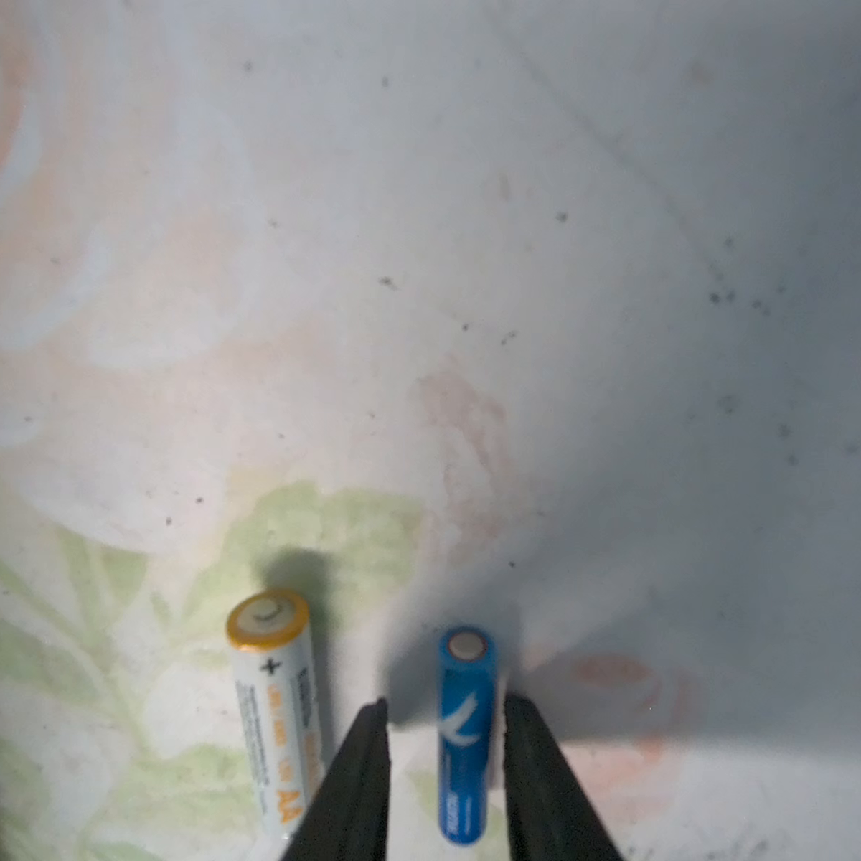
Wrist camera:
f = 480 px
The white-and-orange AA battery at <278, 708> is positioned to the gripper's left.
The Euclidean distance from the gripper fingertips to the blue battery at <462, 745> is 0.4 in.
